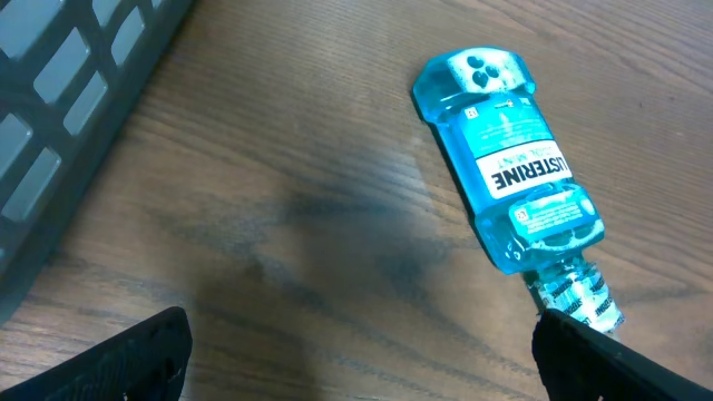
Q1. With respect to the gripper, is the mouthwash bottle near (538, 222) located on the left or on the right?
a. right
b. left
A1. a.

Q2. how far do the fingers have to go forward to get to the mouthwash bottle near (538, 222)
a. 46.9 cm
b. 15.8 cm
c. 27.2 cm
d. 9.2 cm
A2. d.

